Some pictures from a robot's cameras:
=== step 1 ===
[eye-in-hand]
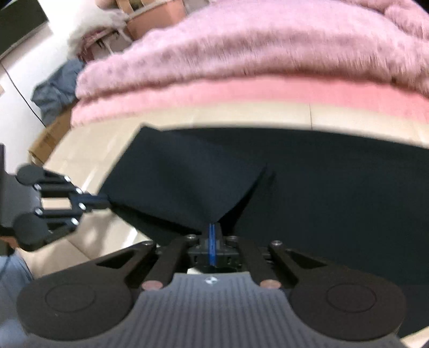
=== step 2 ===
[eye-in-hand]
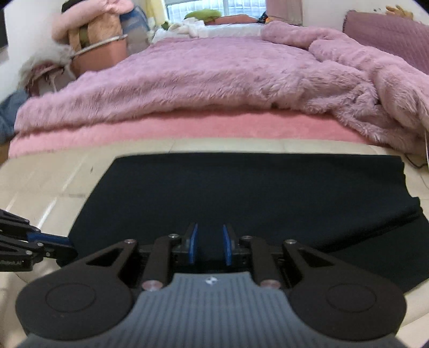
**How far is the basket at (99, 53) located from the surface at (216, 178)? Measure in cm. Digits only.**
201.2

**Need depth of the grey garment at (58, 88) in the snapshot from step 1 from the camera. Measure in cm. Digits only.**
95.8

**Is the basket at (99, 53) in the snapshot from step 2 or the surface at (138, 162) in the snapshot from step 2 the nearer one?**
surface at (138, 162) in the snapshot from step 2

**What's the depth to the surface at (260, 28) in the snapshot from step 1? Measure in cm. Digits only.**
30.3

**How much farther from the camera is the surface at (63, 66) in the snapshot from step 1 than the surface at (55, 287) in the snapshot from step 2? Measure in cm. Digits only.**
93.6

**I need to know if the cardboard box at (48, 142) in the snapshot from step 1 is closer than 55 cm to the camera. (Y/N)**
N

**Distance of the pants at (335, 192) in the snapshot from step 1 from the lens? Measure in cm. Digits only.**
18.0

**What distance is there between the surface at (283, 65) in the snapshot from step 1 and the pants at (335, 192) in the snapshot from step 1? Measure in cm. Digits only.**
26.4

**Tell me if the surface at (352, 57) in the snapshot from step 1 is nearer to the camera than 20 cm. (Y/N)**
N

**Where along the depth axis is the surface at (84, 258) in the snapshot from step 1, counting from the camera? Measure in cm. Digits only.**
24.9

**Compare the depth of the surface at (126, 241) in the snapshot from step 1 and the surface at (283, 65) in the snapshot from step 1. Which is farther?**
surface at (283, 65) in the snapshot from step 1

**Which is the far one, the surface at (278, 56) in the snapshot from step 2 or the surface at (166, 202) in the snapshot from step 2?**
surface at (278, 56) in the snapshot from step 2

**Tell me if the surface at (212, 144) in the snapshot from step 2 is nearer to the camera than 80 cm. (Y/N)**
Y

